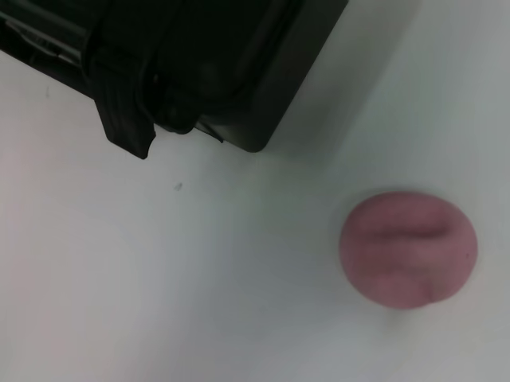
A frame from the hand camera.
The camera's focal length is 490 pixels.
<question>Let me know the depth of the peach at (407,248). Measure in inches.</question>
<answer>around 10.3in</answer>
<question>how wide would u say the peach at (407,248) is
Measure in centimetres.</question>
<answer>around 7.2cm</answer>
